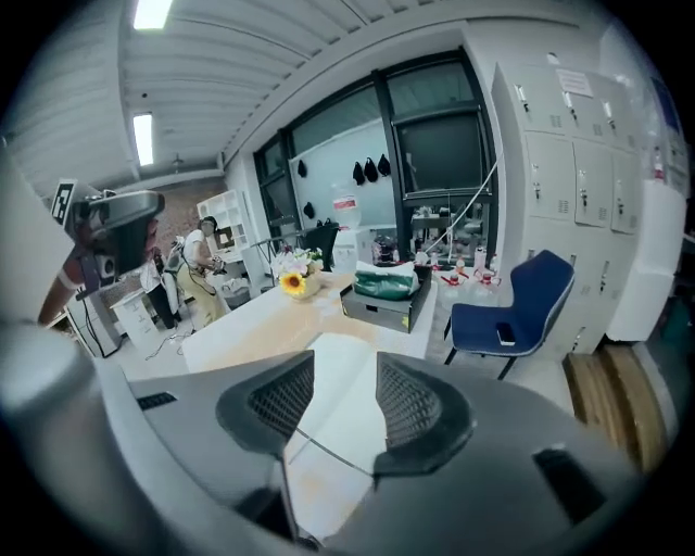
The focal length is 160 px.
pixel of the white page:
x=345, y=405
